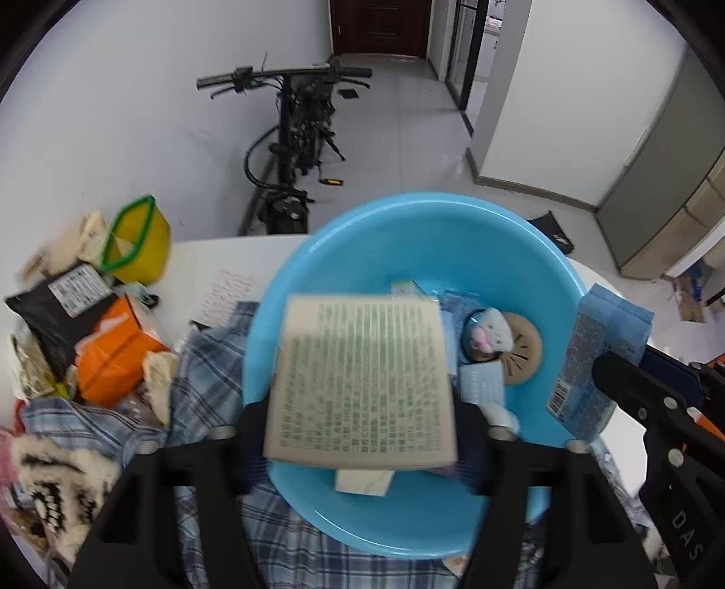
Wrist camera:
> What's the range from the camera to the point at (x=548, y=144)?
roughly 1.061 m
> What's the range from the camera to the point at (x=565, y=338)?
roughly 0.210 m
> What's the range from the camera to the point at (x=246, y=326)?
roughly 0.313 m
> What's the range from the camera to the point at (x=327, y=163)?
roughly 1.519 m
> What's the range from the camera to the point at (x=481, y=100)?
roughly 1.811 m
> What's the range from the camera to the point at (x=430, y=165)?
roughly 1.515 m
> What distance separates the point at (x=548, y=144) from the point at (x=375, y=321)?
roughly 1.649 m
